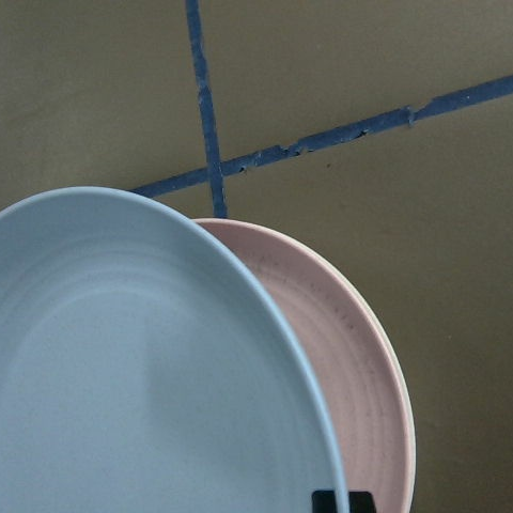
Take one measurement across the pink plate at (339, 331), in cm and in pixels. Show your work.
Physical size ≈ 14.4 cm
Opposite edges: (261, 227), (412, 488)
Size in the image = √((412 − 261)² + (488 − 227)²) = 302 px
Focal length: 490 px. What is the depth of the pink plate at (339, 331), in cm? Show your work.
Depth = focal length × physical size / size in the image = 490 × 14.4 / 302 = 23.4 cm
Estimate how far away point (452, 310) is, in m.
0.25
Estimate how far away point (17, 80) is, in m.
0.39
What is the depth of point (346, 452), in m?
0.24
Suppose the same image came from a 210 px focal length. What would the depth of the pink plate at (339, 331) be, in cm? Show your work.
Depth = focal length × physical size / size in the image = 210 × 14.4 / 302 = 10.0 cm
